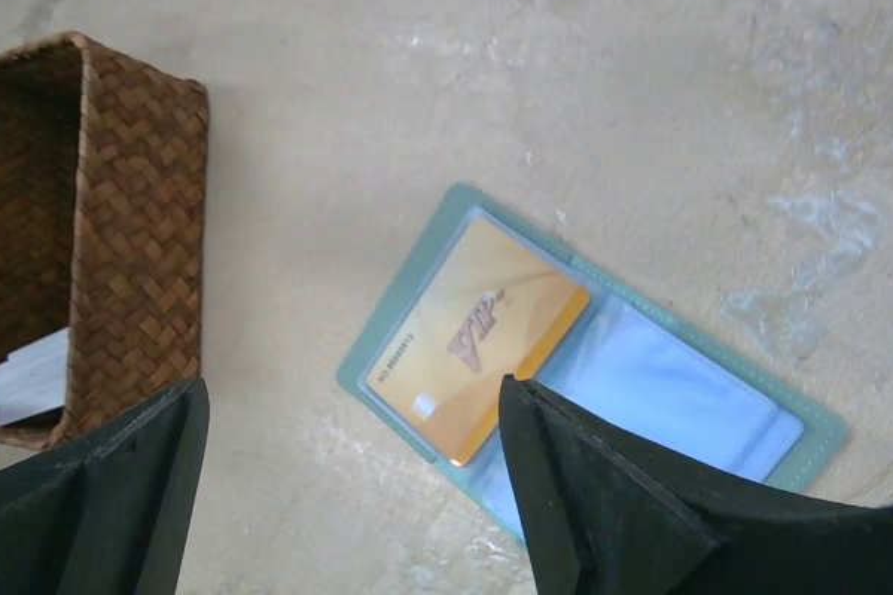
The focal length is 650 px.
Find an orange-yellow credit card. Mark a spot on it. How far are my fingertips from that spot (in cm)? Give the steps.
Where the fingertips would meet: at (352, 404), depth ~ 14.6 cm
Orange-yellow credit card: at (497, 308), depth ~ 25.4 cm
Ahead = object depth - fingertip depth = 25.4 - 14.6 = 10.8 cm
Right of the fingertips ~ 5.5 cm
Down from the fingertips ~ -1.1 cm
Distance = sqrt(ahead**2 + right**2 + down**2) = sqrt(10.8**2 + 5.5**2 + (-1.1)**2) = 12.2 cm
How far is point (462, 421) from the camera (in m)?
0.26
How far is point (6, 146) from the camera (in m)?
0.37
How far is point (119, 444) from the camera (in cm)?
9.8
